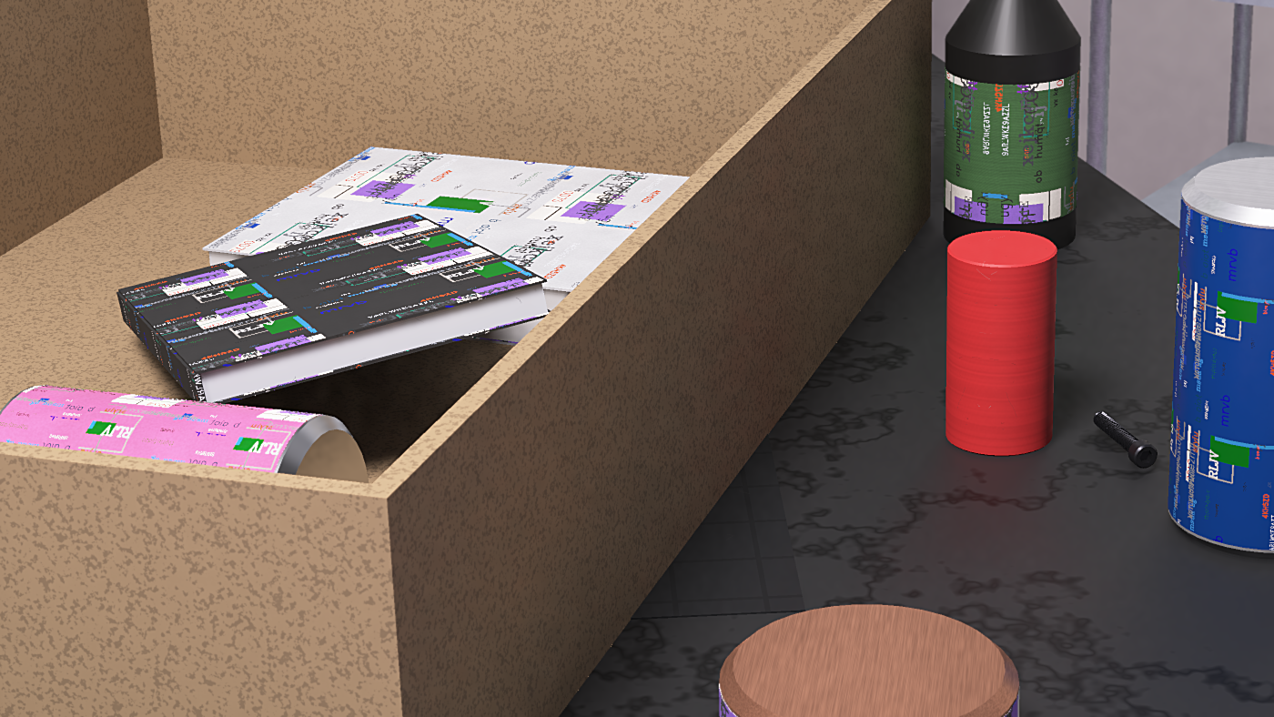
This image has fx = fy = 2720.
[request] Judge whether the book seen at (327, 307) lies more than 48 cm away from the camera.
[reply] Yep.
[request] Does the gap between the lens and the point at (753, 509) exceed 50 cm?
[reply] Yep.
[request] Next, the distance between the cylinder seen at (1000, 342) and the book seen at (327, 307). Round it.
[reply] The Euclidean distance from the cylinder seen at (1000, 342) to the book seen at (327, 307) measures 24 cm.
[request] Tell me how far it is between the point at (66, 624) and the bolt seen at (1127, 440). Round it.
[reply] The segment joining the point at (66, 624) and the bolt seen at (1127, 440) has a length of 42 cm.
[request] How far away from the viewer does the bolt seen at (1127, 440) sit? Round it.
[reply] The bolt seen at (1127, 440) has a depth from the camera of 99 cm.
